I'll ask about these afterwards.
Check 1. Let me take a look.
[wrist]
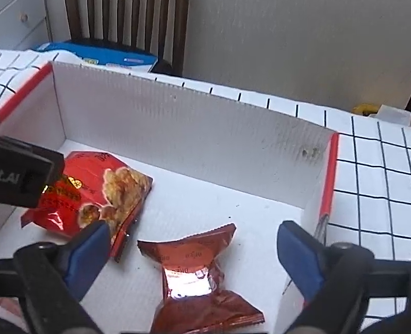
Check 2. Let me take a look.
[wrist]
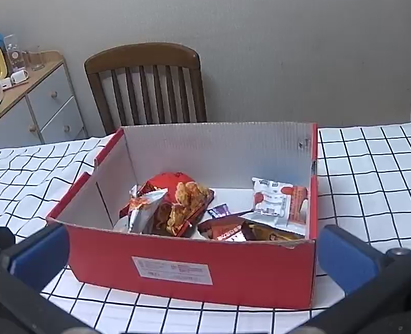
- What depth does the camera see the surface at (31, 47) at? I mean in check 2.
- 129.4 cm
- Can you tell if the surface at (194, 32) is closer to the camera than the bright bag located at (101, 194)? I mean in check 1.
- no
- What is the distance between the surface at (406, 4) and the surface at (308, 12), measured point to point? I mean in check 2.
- 36.3 cm
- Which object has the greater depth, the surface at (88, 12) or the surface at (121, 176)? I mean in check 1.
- the surface at (88, 12)
